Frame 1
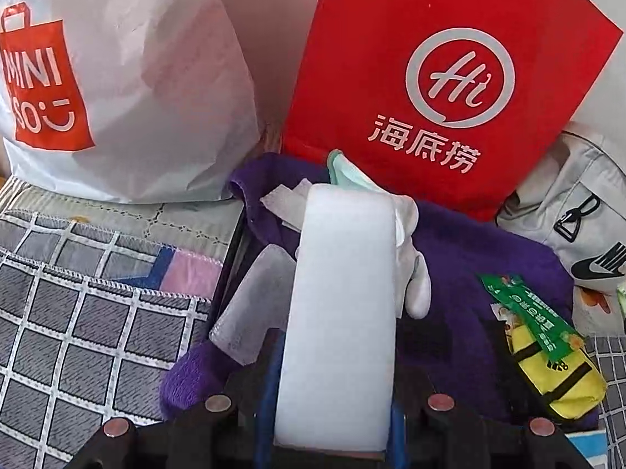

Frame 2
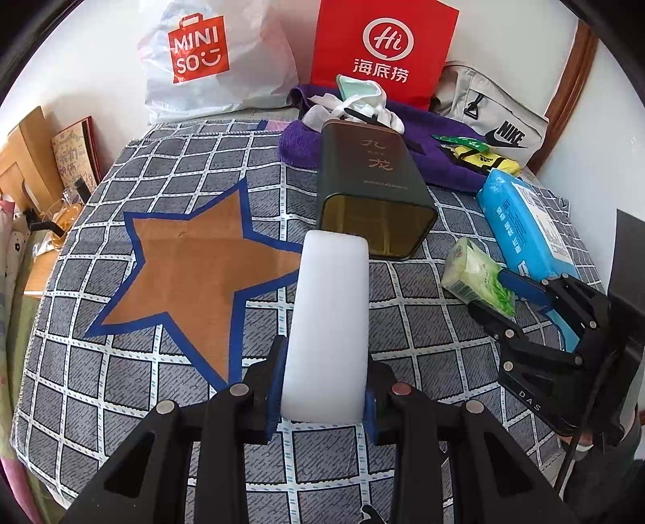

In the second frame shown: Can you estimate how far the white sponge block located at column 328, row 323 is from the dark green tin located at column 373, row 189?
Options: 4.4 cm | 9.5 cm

9.5 cm

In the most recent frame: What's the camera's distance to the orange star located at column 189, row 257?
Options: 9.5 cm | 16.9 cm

16.9 cm

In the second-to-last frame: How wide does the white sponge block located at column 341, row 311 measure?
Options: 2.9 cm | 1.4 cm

2.9 cm

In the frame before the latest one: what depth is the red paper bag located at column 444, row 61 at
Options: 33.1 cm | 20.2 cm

20.2 cm

